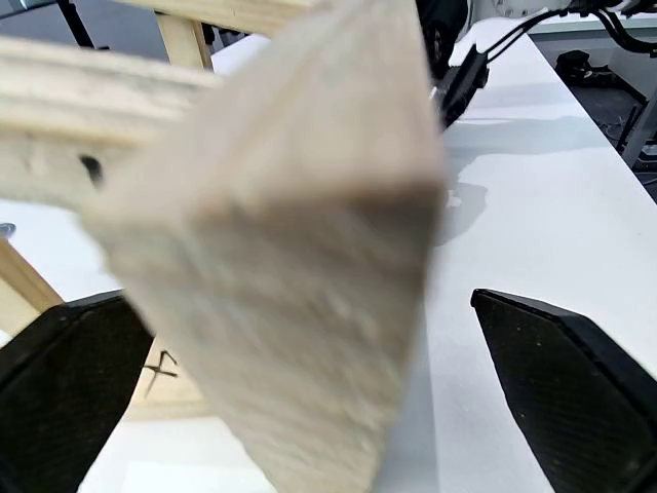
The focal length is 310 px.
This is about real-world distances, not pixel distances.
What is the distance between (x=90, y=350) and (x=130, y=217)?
1.39 inches

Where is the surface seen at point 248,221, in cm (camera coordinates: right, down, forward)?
(-1.3, -0.8, 4.9)

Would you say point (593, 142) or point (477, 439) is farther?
point (593, 142)

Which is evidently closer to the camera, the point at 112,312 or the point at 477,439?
the point at 112,312

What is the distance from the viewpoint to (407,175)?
0.060m

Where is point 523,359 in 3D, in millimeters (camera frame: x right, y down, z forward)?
(46, 22, 74)

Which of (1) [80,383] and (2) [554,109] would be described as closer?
(1) [80,383]

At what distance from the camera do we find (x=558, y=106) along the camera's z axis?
0.342 m

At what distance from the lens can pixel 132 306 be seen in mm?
78

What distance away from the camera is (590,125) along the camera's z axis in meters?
0.307

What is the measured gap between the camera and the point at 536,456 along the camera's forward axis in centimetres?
6.9

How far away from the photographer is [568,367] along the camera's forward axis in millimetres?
61

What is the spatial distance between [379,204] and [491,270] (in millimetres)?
173

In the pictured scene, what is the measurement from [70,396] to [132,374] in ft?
0.058

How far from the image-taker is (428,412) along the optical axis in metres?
0.139

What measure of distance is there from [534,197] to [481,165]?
0.187 feet

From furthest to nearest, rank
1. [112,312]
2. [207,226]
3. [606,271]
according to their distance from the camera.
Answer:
[606,271], [112,312], [207,226]

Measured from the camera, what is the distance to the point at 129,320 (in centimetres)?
7.7

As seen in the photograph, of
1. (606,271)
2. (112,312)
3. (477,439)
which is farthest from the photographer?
(606,271)

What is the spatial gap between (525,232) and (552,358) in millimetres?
181

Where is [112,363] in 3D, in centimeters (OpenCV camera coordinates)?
(-4.9, 2.2, 7.2)

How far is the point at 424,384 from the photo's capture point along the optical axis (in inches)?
5.80

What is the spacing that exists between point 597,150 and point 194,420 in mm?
374
